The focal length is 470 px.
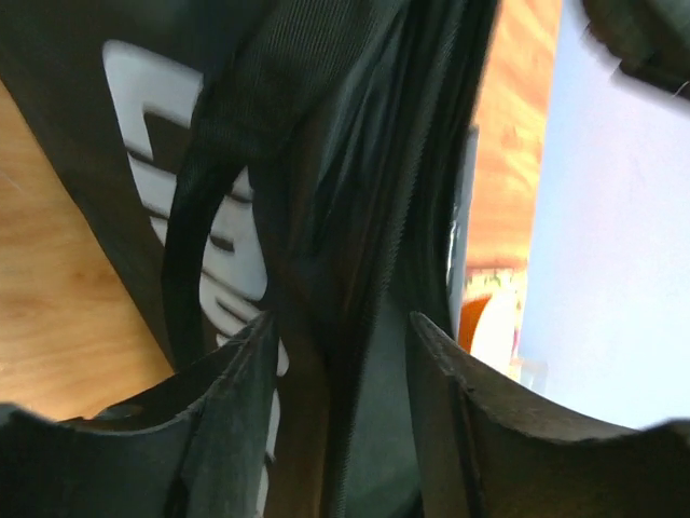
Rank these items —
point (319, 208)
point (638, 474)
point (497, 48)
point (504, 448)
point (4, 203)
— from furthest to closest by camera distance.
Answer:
1. point (497, 48)
2. point (4, 203)
3. point (319, 208)
4. point (504, 448)
5. point (638, 474)

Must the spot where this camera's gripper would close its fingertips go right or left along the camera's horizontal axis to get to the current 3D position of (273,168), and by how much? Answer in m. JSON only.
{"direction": "left", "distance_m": 0.019}

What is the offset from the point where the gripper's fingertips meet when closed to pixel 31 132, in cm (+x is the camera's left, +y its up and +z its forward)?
(13.3, 7.3, 4.9)

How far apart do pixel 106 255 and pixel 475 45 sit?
0.622 feet

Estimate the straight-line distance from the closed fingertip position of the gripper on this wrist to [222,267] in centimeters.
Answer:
4.6

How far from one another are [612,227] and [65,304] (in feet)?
2.539

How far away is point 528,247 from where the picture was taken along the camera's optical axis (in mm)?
760

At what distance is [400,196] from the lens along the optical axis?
122mm

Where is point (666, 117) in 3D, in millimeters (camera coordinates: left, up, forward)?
(-485, 213, 695)

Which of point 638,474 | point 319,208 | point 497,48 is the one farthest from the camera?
point 497,48

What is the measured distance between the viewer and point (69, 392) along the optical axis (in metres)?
0.224

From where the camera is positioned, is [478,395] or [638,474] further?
[478,395]

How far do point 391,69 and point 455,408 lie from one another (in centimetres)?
8.0

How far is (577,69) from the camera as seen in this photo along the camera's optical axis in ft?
2.522

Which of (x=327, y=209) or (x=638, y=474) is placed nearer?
(x=638, y=474)

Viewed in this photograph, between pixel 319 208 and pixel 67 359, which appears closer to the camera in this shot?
pixel 319 208

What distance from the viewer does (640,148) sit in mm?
716

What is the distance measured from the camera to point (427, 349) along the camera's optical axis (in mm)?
110

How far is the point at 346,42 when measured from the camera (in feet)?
0.343

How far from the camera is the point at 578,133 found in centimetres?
76.9

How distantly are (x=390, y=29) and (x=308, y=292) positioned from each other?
0.242 ft

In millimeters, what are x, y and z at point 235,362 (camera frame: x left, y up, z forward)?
(23, -22, 97)

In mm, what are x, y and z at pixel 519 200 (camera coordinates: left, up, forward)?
(-262, 88, 699)

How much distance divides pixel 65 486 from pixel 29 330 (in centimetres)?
20.4

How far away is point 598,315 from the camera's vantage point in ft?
2.494

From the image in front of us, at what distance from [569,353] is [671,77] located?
752mm

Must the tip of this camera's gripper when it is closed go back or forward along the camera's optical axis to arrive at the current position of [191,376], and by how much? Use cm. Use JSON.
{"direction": "back", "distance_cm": 5.9}
